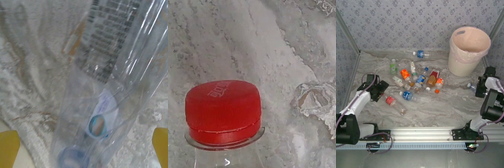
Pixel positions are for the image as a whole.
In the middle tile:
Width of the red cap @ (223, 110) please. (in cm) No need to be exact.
3 cm
